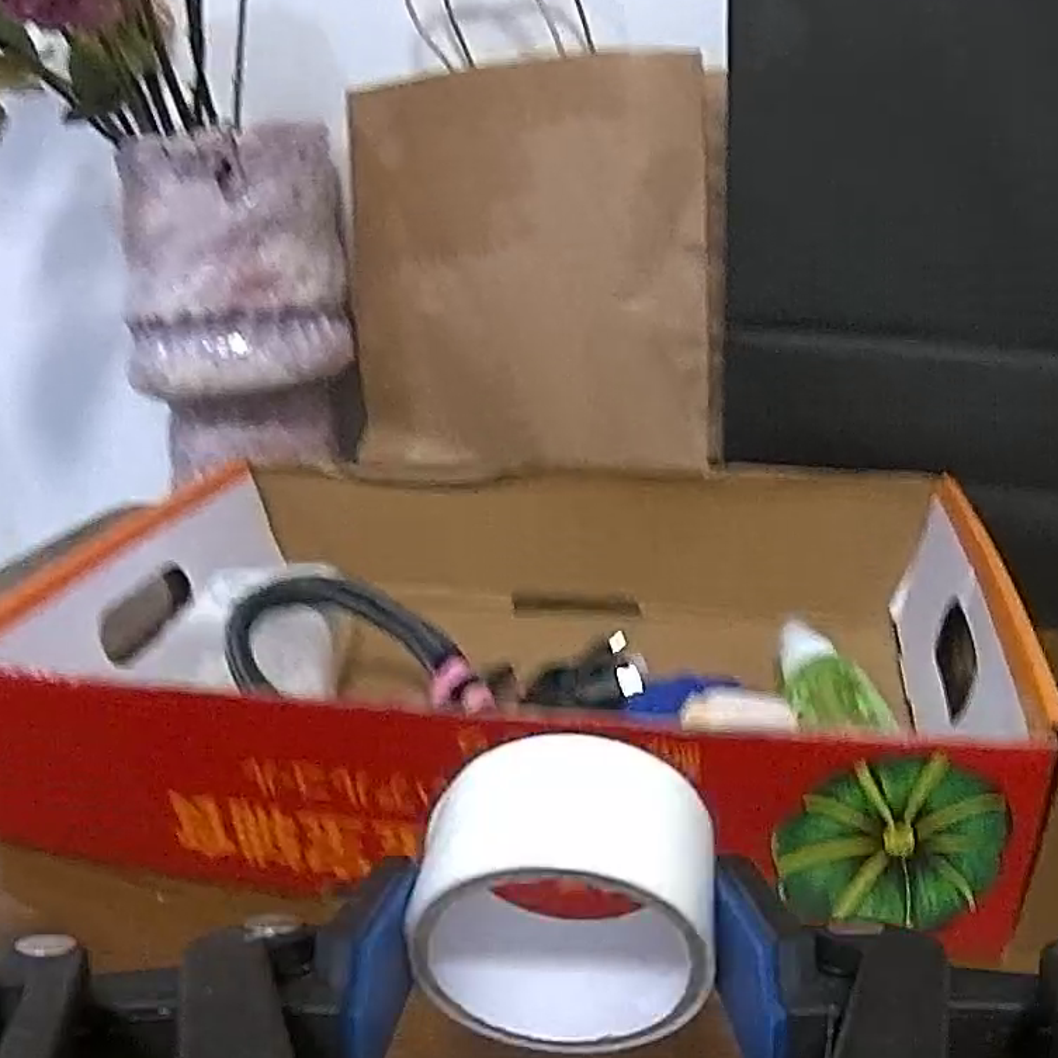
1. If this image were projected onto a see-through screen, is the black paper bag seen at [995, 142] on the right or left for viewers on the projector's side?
Right.
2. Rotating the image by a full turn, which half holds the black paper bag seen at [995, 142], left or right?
Right.
